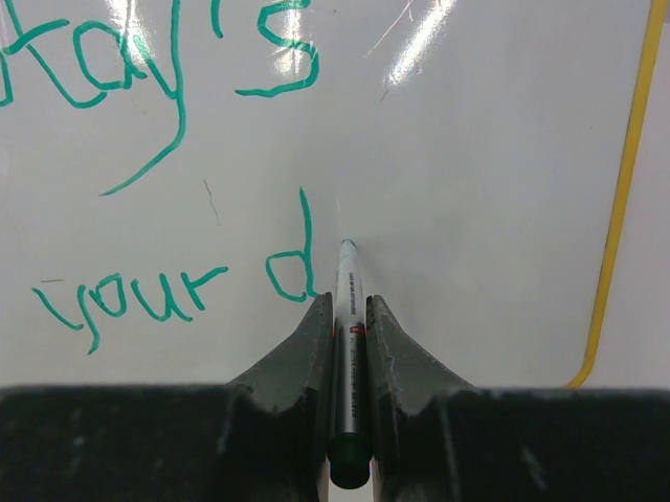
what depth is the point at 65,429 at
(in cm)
3.3cm
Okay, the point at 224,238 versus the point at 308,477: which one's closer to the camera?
the point at 308,477
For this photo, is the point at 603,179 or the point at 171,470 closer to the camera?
the point at 171,470
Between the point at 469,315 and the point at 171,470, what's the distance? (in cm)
22.4cm
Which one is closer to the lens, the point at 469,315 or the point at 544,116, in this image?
the point at 544,116
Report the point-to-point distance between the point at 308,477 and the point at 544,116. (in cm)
18.5cm
